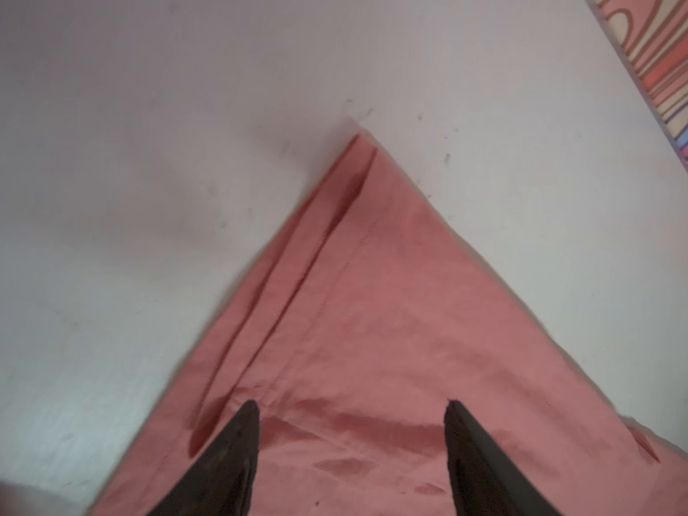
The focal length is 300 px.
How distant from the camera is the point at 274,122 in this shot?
142 mm

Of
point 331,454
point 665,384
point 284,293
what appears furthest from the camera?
point 665,384

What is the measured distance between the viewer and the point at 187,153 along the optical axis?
5.10 inches

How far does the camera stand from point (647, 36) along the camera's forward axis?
251mm

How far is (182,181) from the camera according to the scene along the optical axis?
130 millimetres

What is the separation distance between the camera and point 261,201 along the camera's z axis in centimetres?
14.4

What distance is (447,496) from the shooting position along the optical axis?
0.214m

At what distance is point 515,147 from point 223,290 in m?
0.204

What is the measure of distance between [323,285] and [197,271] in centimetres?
6.0

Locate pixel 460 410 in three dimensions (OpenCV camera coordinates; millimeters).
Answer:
(34, 41, 87)

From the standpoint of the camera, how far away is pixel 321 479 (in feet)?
0.567

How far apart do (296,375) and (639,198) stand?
1.121 feet

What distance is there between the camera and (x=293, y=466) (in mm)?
165

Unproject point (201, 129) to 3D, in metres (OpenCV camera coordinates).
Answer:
(-0.061, -0.052, 0.131)

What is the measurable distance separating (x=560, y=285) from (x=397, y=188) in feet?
0.569

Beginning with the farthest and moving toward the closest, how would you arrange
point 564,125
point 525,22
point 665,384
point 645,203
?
point 665,384 → point 645,203 → point 564,125 → point 525,22

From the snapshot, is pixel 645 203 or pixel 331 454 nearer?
pixel 331 454

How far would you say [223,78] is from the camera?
5.17 inches

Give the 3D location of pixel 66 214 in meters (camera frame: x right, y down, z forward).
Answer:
(-0.105, -0.015, 0.117)

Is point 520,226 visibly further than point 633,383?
No

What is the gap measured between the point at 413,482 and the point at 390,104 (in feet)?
0.726

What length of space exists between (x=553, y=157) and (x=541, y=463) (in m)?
0.235
